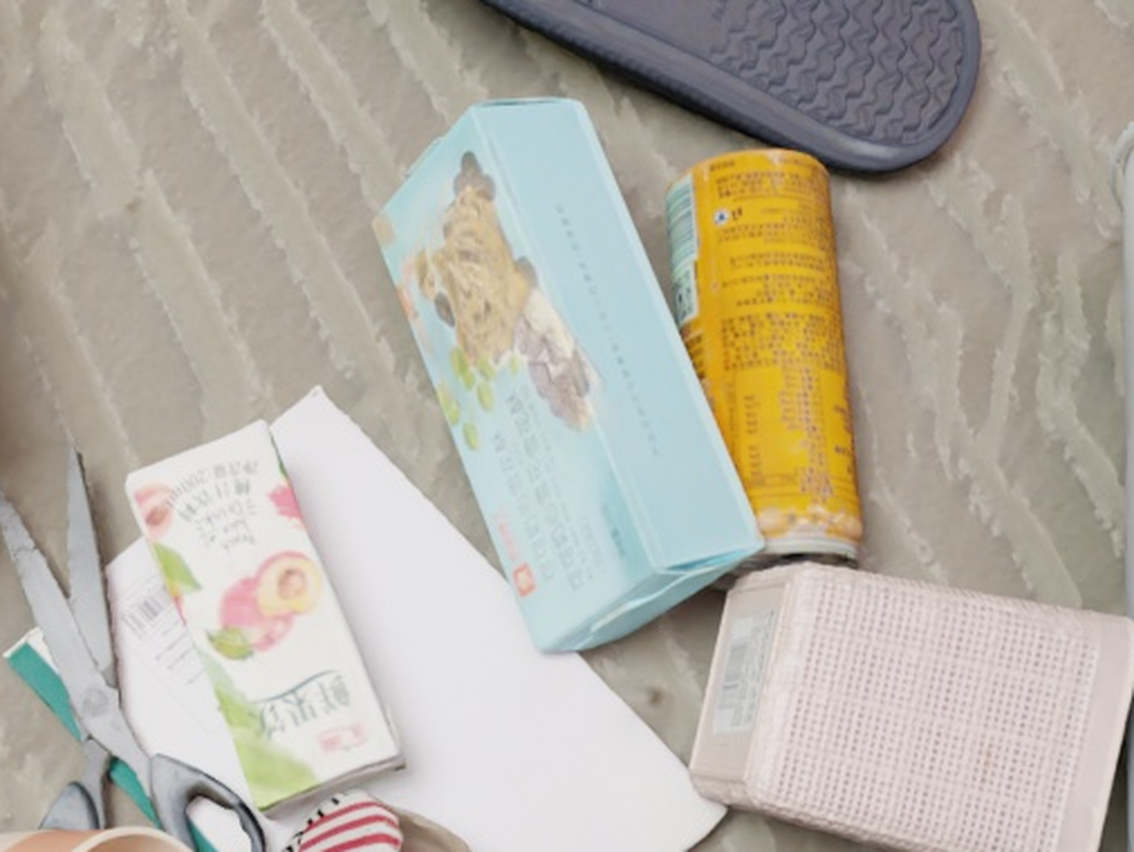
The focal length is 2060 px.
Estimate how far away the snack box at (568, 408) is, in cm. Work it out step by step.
Opposite edges: (456, 120), (658, 618)
Physical span ≈ 18.2 cm
Apparent span = √((658 − 456)² + (618 − 120)²) = 537 px
Distance = focal length × physical span / apparent span = 2060 × 18.2 / 537 = 69.8 cm
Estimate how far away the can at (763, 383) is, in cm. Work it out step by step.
Opposite edges: (744, 150), (783, 558)
Physical span ≈ 14.3 cm
Apparent span = √((783 − 744)² + (558 − 150)²) = 410 px
Distance = focal length × physical span / apparent span = 2060 × 14.3 / 410 = 71.8 cm
